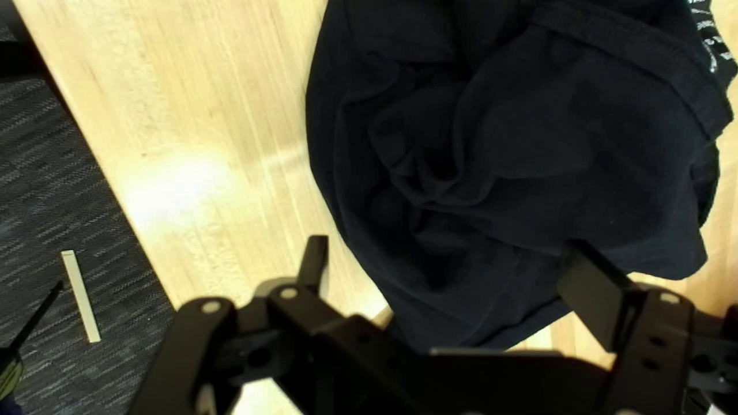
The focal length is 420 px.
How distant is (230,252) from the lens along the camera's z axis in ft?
0.94

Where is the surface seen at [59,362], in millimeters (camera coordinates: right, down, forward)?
(-944, 470, 1292)

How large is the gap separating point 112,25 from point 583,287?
0.26 meters

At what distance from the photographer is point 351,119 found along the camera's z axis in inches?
10.01

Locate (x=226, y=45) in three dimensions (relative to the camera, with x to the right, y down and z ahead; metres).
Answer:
(-0.081, -0.093, 0.242)

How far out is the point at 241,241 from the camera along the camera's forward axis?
284 mm

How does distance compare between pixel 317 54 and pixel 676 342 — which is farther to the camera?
pixel 317 54

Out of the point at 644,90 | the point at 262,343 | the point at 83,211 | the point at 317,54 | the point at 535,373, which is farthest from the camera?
the point at 83,211

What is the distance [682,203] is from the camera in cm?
26.8

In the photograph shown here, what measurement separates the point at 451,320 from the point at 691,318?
0.19m

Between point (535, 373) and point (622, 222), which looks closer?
point (535, 373)

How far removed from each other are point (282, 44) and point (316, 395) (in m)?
0.21

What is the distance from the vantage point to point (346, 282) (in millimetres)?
317

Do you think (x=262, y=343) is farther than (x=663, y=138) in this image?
No

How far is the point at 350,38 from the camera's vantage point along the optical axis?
0.782ft

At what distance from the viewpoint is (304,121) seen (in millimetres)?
269

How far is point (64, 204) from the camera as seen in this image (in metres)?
1.14

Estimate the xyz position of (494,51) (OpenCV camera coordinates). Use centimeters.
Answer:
(7.0, -8.7, 23.6)

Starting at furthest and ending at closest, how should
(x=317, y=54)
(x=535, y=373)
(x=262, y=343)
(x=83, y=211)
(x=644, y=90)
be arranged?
(x=83, y=211), (x=317, y=54), (x=644, y=90), (x=262, y=343), (x=535, y=373)

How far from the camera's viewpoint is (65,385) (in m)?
1.32

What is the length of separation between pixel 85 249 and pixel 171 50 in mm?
1206

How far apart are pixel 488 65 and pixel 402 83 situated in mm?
53
